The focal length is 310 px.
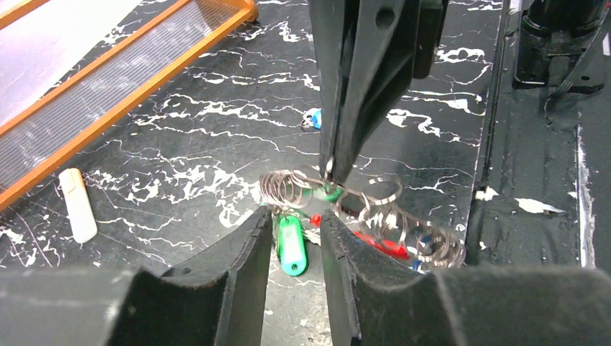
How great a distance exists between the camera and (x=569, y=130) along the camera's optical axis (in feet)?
0.876

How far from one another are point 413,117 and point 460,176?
0.080 meters

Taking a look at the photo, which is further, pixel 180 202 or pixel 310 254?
pixel 180 202

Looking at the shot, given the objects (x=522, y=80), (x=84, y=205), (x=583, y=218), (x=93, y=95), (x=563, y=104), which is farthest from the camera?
(x=93, y=95)

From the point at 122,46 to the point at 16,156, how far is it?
0.804ft

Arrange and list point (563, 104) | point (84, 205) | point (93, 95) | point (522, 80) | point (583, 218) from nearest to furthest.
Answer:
1. point (583, 218)
2. point (563, 104)
3. point (522, 80)
4. point (84, 205)
5. point (93, 95)

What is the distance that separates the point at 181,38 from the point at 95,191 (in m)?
0.286

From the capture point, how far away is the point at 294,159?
0.324 metres

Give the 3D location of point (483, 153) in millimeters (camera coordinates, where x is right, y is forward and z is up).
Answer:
(164, 275, 20)

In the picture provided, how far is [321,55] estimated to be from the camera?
0.484ft

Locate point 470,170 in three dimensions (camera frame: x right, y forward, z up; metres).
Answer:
(0.148, 0.268, 0.005)

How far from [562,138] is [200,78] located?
432 mm

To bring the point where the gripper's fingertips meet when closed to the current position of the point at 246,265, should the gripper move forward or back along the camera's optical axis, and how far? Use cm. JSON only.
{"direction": "back", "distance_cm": 6.8}

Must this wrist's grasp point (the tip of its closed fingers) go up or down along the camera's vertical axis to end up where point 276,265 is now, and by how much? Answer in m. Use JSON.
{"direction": "down", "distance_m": 0.058}

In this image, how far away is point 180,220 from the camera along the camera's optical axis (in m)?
0.319

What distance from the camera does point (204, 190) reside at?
1.089 ft

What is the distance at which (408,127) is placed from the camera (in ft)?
1.018

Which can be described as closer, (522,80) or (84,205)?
(522,80)

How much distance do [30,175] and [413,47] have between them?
464 mm

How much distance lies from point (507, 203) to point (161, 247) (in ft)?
1.028

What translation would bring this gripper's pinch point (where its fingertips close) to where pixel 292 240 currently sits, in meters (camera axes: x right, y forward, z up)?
(-0.004, 0.101, -0.034)

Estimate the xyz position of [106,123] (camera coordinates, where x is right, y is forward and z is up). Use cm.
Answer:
(-25.9, 41.4, 7.0)

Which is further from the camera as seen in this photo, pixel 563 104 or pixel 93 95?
pixel 93 95

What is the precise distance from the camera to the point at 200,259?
0.274 ft

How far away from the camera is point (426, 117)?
311 millimetres

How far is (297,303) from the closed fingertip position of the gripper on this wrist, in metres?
0.123

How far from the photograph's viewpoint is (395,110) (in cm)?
32.7
